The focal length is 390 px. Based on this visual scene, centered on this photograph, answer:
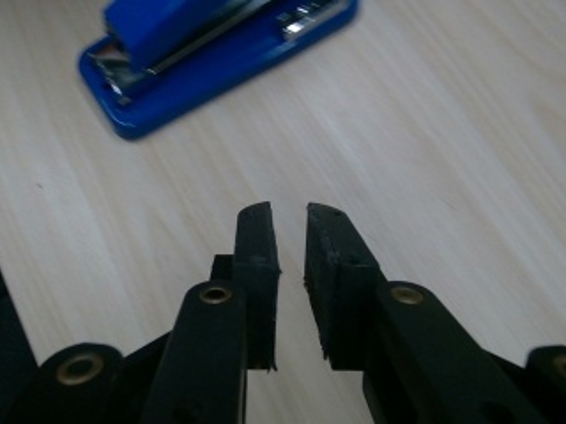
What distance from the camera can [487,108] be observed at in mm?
183

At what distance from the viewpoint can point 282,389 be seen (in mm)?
146

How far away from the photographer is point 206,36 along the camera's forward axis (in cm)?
16.7

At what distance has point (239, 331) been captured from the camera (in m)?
0.06

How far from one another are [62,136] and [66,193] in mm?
27

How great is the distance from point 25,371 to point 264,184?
0.14m

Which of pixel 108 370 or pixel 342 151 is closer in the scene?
pixel 108 370

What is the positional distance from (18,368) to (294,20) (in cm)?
20.3

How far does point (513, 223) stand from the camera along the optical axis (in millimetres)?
169

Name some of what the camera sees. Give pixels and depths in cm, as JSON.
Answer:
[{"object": "stapler", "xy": [209, 53], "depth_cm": 17.3}]

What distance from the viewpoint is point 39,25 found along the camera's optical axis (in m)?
0.18

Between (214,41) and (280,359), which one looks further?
(214,41)

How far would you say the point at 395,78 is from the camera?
184 mm

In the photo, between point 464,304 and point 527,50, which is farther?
point 527,50

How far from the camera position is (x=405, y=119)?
179 mm

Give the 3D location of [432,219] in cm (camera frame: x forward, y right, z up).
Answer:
(16.7, 6.3, -0.3)

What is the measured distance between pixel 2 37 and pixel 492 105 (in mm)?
237

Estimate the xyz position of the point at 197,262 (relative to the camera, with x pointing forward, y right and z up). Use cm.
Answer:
(15.6, -3.5, -2.1)
